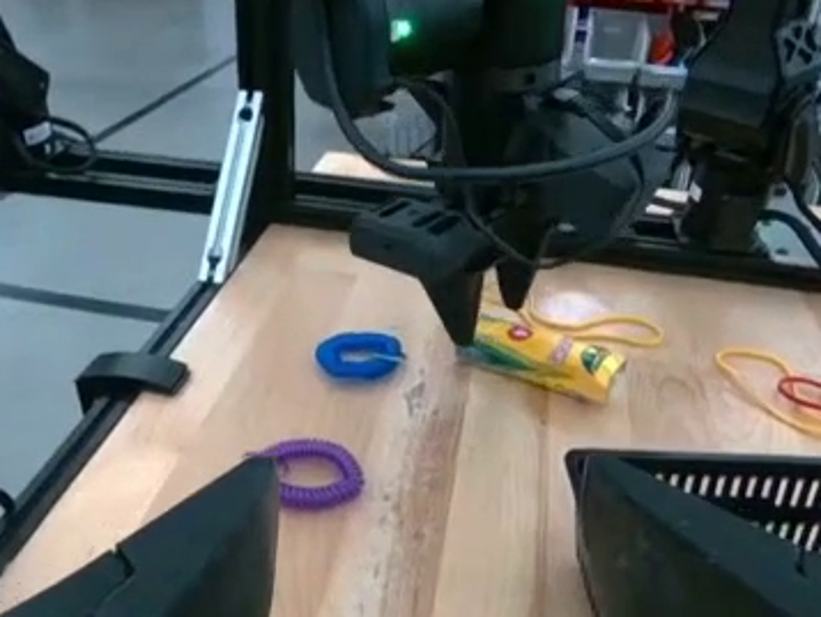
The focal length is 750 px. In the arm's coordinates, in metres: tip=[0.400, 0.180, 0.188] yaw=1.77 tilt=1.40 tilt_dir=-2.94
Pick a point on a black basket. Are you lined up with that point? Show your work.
Black basket: at (812, 526)
Going straight down, the gripper lands: below the image
Gap right in the image ≈ 0.190 m
Gap up in the image ≈ 0.162 m
Image right, in the arm's axes = (cos(yaw), sin(yaw)) = (cos(1.77), sin(1.77)) = (-0.198, 0.980)
Image up, in the arm's axes = (-sin(yaw), cos(yaw)) = (-0.980, -0.198)
Move = gap right · image right + gap up · image up = 0.190 · (-0.198, 0.980) + 0.162 · (-0.980, -0.198) = (-0.196, 0.154) m
Goal = tip + move = (0.400, 0.180) + (-0.196, 0.154) = (0.204, 0.334) m
Length of the move = √((-0.196)² + 0.154²) = 0.249 m
Lined up (within 0.02 m)? 0.249 ≥ 0.02, so no
